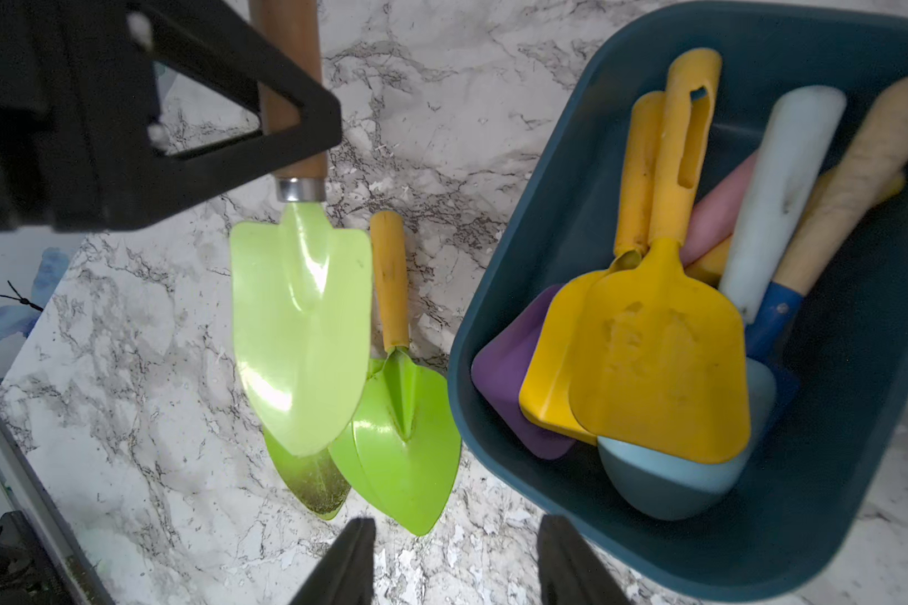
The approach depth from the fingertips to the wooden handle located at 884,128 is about 11.4 centimetres.
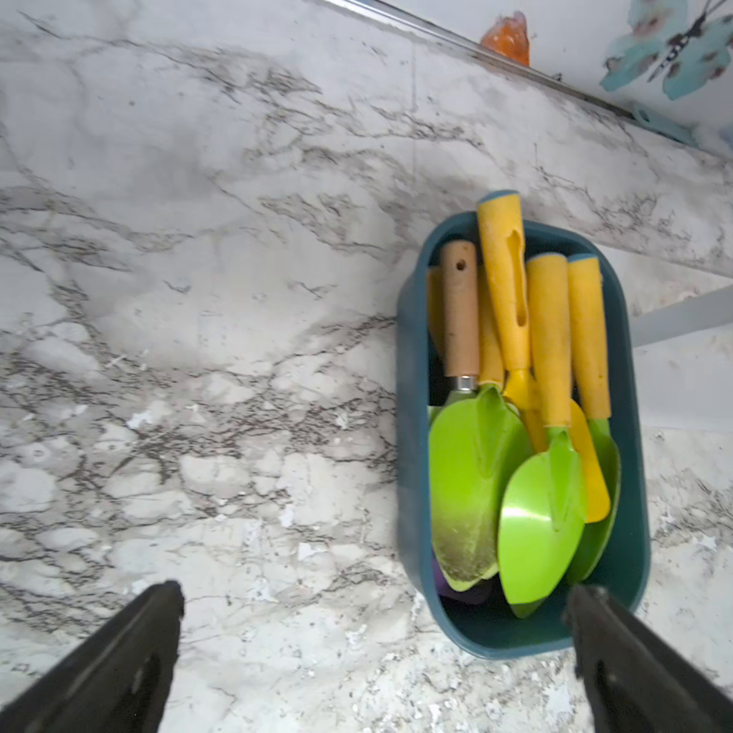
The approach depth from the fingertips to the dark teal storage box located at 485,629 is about 8.8 centimetres.
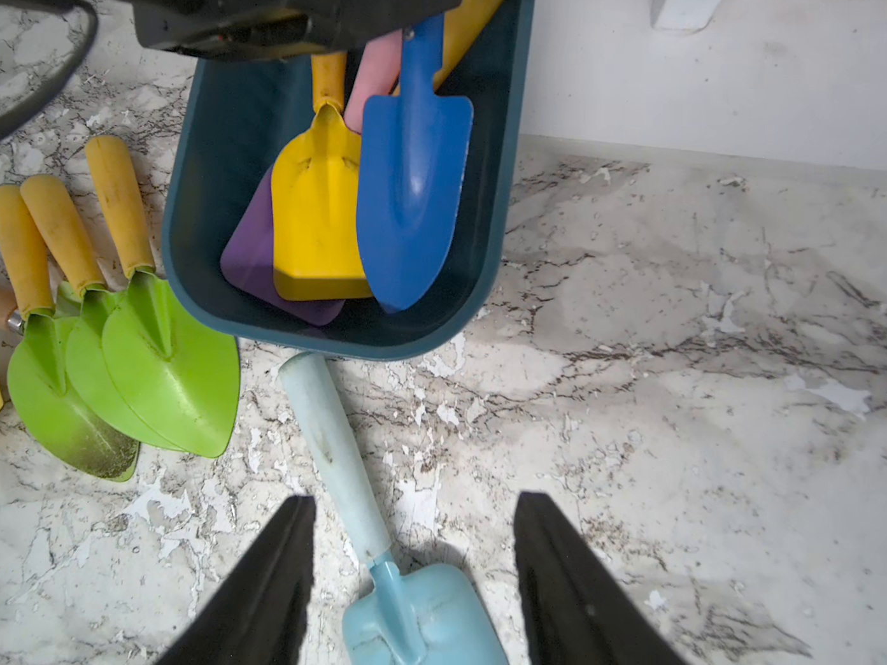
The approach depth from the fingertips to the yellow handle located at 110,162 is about 21.7 centimetres.
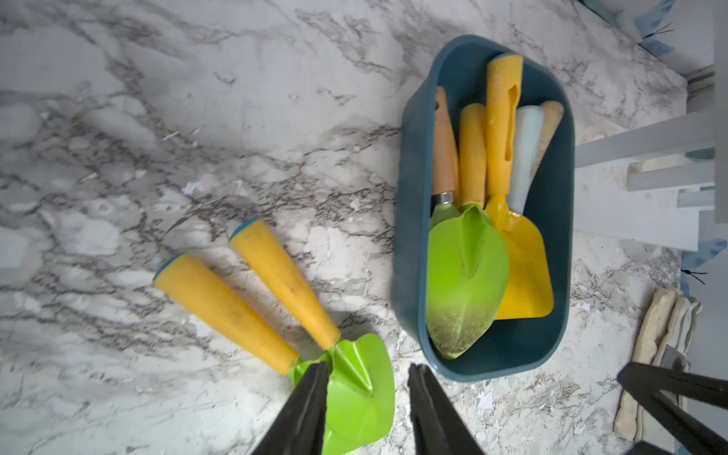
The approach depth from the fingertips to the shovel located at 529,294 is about 10.3 centimetres.
